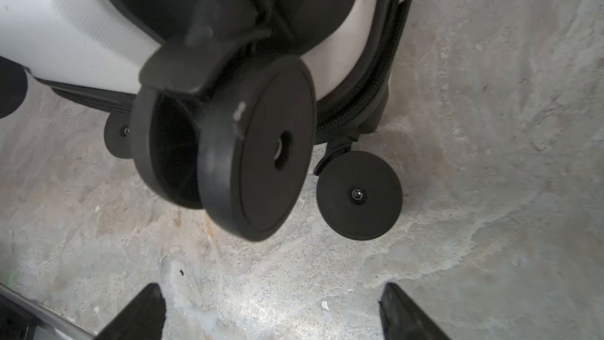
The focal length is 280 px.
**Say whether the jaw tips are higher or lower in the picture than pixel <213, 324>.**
higher

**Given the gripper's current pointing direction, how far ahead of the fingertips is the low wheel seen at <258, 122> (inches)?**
0.3 in

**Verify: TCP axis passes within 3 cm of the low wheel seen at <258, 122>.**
nope

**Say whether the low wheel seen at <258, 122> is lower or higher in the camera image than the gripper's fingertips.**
higher

